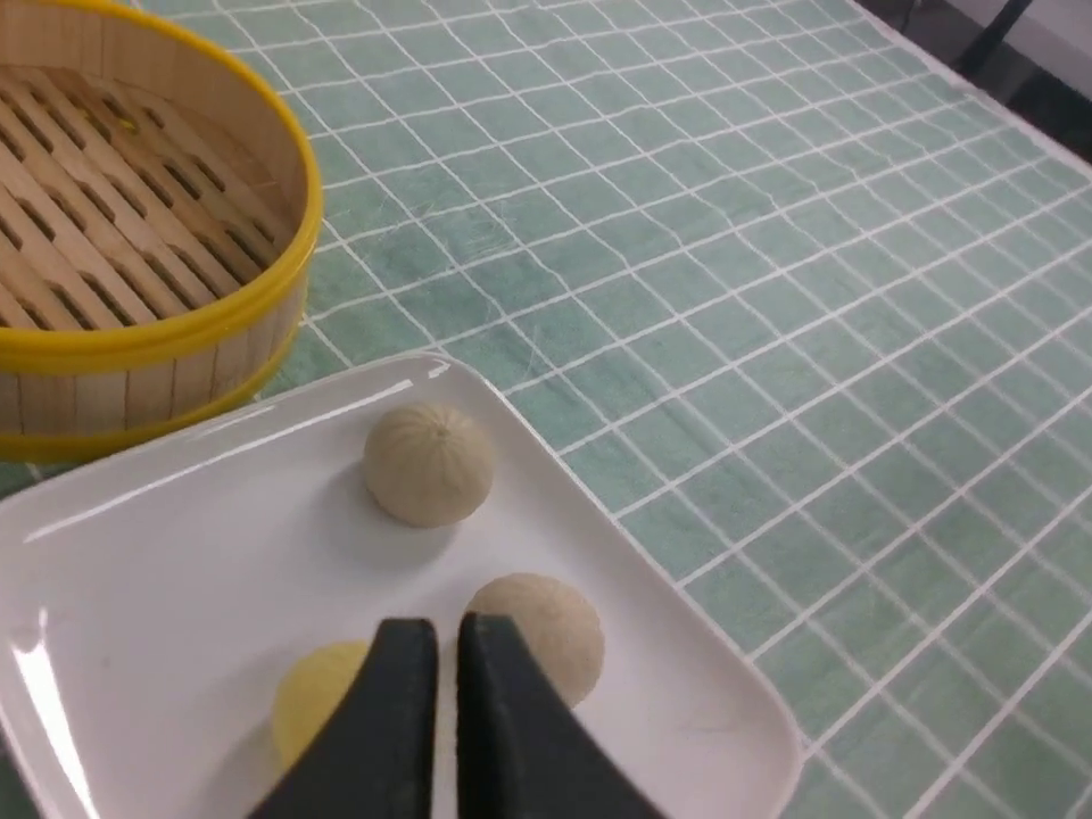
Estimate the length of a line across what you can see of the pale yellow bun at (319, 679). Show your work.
Real span ≈ 4.0 cm
Endpoints: (273, 745), (347, 641)
Span in pixels = sqrt((347 - 273)^2 + (745 - 641)^2) = 128 px
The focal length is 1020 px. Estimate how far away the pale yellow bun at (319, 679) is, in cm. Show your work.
Distance = focal length * real span / span in pixels = 1020 * 4.0 / 128 = 31.9 cm
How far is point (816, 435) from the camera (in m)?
0.524
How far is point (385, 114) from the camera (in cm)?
60.2
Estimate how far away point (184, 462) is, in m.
0.400
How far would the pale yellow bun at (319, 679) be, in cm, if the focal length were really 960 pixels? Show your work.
Distance = focal length * real span / span in pixels = 960 * 4.0 / 128 = 30.0 cm
